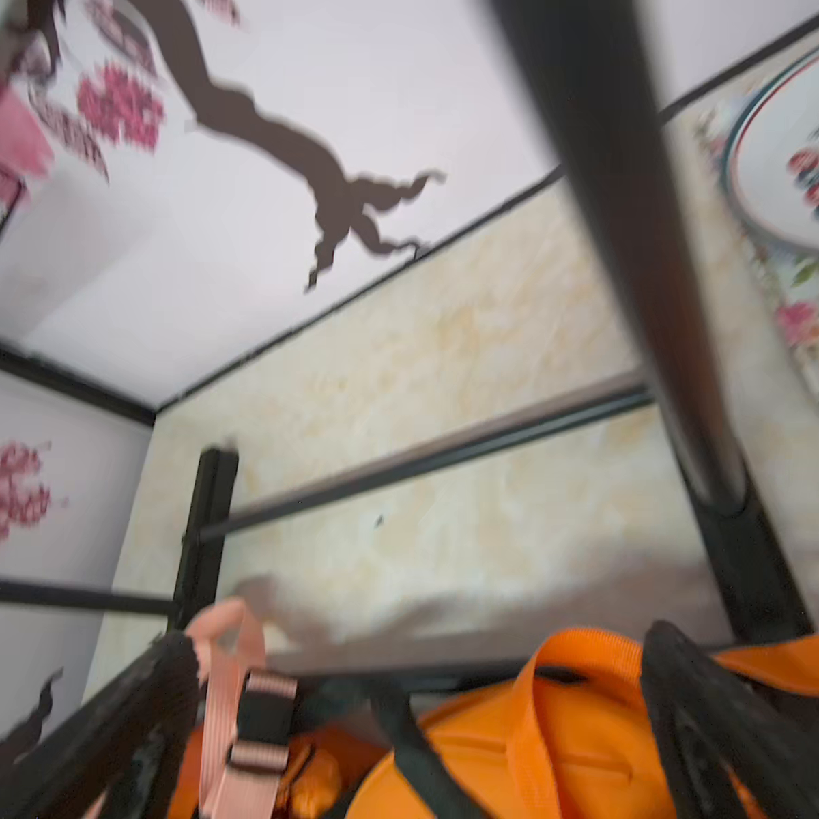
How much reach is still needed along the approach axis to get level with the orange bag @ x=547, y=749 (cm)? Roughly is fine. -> 7 cm
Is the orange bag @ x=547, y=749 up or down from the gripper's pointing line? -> Down
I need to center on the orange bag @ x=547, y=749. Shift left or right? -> Right
